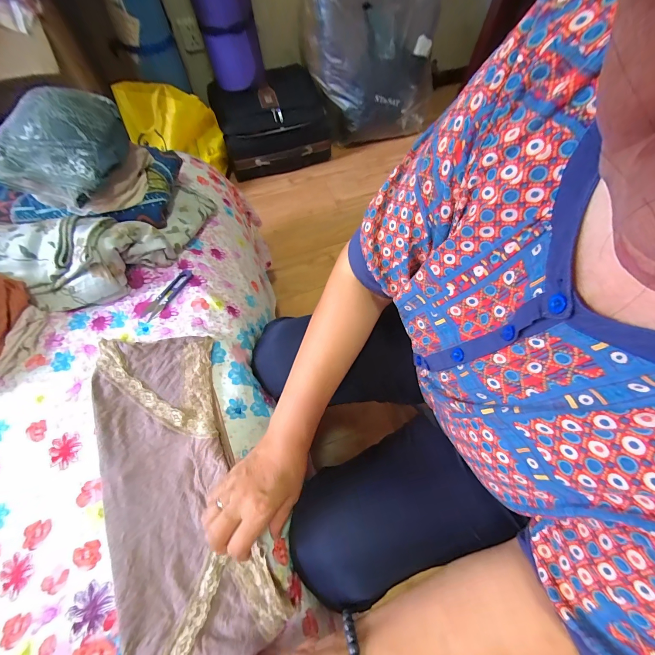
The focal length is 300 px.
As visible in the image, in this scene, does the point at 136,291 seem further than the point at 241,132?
No

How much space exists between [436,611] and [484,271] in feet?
0.981

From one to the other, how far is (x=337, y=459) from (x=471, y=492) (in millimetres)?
507

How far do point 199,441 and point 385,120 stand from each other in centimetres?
145.7

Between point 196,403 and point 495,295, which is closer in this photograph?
point 495,295

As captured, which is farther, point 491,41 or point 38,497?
point 491,41

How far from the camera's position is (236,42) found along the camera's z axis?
1083 millimetres

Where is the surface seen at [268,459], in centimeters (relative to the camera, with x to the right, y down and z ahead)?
(-6.7, 15.0, 34.0)

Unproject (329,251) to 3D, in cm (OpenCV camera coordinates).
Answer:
(0.9, -28.7, 113.2)

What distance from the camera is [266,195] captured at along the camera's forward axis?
1.265 m

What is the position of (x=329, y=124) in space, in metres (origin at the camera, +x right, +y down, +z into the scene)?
(0.010, -0.861, 1.269)

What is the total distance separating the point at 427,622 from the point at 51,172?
26.78 inches

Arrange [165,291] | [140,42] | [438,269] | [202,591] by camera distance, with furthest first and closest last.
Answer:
[140,42] > [165,291] > [202,591] > [438,269]

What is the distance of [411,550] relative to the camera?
356 mm

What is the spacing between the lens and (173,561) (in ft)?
1.093

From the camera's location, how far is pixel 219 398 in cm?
42.2

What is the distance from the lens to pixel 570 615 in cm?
21.4

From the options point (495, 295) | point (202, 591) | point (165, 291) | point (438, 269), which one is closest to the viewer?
point (495, 295)

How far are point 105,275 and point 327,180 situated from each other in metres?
1.087

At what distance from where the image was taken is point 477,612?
256 mm

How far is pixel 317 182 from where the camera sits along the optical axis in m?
1.310

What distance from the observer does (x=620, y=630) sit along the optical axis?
19.8 centimetres

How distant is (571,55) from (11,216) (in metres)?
0.677
